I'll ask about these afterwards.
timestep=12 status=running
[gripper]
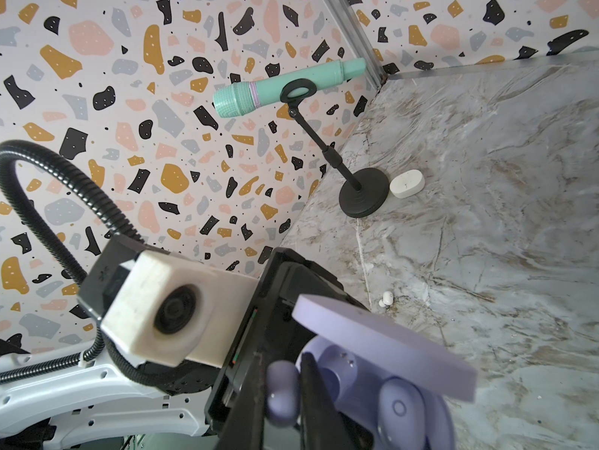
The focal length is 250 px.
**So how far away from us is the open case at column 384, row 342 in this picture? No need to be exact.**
7 cm.

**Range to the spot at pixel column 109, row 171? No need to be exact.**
Its depth is about 49 cm.

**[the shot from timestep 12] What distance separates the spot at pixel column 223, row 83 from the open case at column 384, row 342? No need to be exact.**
Just about 61 cm.

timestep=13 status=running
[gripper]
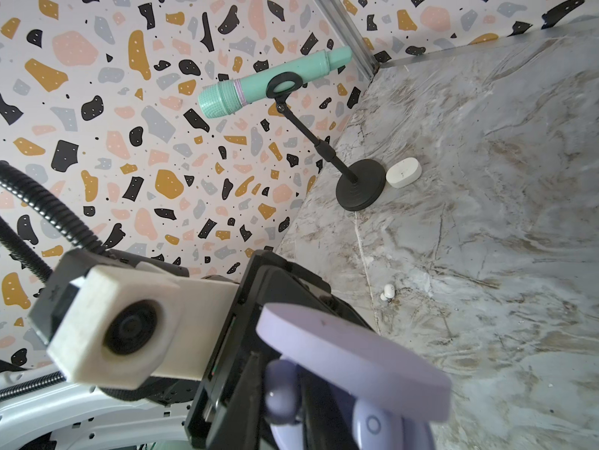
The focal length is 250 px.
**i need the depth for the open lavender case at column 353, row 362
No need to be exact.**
About 6 cm from the camera.

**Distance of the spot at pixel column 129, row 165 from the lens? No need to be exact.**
Estimated at 51 cm.

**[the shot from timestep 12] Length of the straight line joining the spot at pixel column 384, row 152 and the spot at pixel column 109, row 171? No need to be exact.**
It's about 60 cm.

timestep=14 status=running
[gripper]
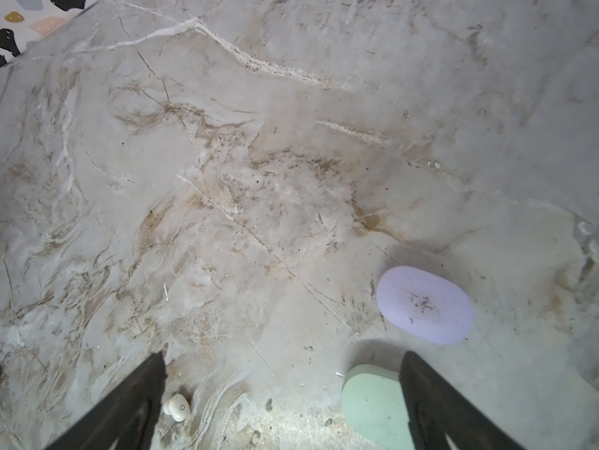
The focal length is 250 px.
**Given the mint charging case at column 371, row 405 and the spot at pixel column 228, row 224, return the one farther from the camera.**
The spot at pixel column 228, row 224 is farther.

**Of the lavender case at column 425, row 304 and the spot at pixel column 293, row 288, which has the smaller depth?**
The lavender case at column 425, row 304, it seems.

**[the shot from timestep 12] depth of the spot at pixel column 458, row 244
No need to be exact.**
It's 41 cm away.

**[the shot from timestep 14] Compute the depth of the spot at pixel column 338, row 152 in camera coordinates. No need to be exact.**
22 cm from the camera.

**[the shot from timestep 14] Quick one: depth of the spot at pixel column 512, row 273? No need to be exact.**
Depth: 18 cm.

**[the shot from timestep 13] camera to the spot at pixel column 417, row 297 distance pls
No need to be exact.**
I'd say 40 cm.

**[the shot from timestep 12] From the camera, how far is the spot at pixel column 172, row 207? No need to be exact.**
I'd say 58 cm.

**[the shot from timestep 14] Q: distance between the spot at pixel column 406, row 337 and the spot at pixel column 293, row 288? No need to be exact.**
It's about 9 cm.

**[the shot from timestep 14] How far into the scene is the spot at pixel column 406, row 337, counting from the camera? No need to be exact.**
That's 20 cm.

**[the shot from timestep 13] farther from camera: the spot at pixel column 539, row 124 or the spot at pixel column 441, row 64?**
The spot at pixel column 441, row 64 lies farther out.

